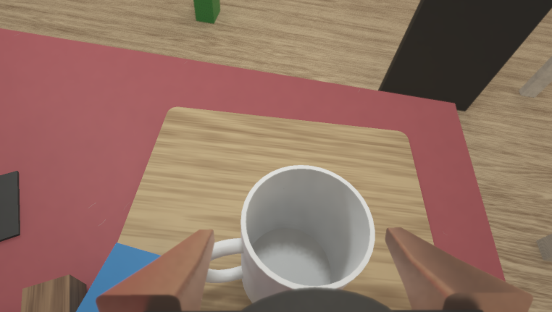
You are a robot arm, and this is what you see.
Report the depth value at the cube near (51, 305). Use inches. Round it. 9 inches
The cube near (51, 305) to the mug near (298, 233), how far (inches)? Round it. 8 inches
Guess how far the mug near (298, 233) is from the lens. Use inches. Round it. 12 inches
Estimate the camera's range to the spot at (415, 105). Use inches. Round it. 17 inches
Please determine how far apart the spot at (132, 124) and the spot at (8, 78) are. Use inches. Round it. 7 inches
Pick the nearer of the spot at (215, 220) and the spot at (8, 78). the spot at (215, 220)
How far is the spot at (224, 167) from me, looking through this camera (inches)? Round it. 13 inches
